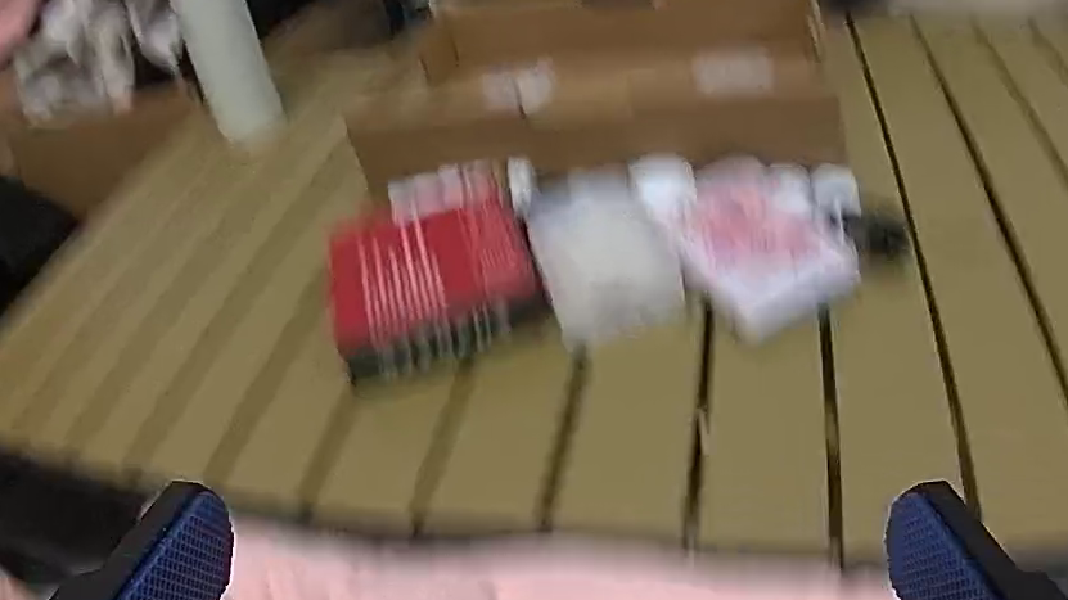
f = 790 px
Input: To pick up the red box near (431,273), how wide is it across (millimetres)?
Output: 109 millimetres
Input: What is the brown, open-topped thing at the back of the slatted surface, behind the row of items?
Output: It looks like an open cardboard box.
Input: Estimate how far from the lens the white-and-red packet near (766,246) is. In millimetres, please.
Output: 397 millimetres
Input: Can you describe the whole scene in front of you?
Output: I'm looking at a yellowish-brown slatted table, blurred as if by motion, with a red and dark box, a whitish packet and a white-and-pink item in a row in front of an open cardboard box. A pale cylindrical post and another brown box with whitish contents are at the upper left, and something pink is along the bottom edge. My two blue-padded gripper fingers show at the lower corners, apart and holding nothing.
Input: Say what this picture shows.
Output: A blurry view of a red box, a whitish packet and a white-and-red packet lined up on a slatted surface in front of an open cardboard box.
